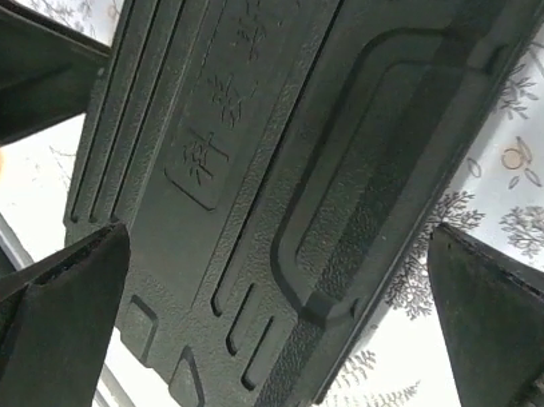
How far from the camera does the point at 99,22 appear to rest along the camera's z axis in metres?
0.317

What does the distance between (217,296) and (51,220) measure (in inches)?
8.55

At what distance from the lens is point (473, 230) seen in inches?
7.84

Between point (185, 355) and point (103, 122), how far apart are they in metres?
0.108

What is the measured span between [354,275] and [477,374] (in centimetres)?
6.2

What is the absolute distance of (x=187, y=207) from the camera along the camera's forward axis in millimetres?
207

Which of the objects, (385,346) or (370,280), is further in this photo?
(385,346)

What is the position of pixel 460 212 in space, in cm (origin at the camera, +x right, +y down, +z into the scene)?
(7.3, 0.3, 20.1)

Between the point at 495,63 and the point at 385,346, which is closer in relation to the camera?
the point at 495,63

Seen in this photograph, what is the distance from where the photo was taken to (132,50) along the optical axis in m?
0.219

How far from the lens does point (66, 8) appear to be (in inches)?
13.23

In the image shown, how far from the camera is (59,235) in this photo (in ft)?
1.209

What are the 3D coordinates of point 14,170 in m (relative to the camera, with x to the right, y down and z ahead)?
(-0.195, -0.025, 0.395)

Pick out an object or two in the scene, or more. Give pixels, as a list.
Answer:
- embossed panel (222, 104)

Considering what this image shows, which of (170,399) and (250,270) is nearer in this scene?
(250,270)

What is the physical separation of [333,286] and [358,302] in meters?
0.013

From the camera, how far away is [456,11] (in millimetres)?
143

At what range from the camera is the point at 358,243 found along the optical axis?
0.168m
